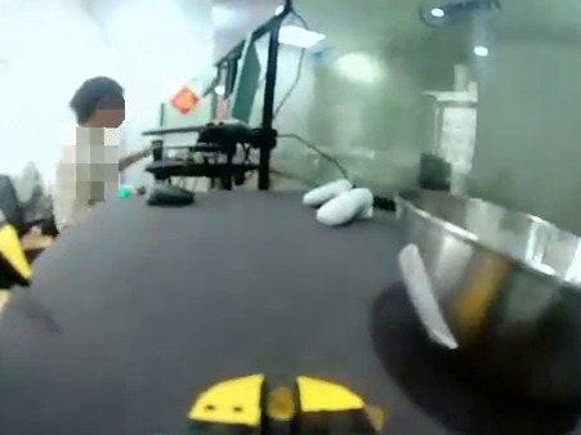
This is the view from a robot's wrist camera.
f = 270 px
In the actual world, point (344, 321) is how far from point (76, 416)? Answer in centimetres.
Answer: about 17.3 cm
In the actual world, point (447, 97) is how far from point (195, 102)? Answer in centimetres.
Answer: about 359.3 cm
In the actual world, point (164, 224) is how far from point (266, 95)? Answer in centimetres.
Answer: about 59.4 cm
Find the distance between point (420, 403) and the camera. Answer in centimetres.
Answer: about 10.3 cm
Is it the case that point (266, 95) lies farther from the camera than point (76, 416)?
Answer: yep
